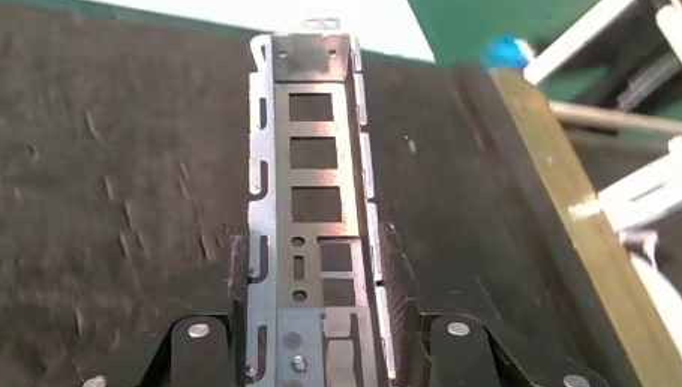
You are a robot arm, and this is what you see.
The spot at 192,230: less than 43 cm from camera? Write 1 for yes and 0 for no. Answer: 1
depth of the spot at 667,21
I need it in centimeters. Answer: ~95.2 cm.
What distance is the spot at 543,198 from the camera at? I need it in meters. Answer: ~0.329 m.
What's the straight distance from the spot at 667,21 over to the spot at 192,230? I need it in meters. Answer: ~0.925 m.
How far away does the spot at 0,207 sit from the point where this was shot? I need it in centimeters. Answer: ~17.1 cm.
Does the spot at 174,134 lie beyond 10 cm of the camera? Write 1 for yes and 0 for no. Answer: 1
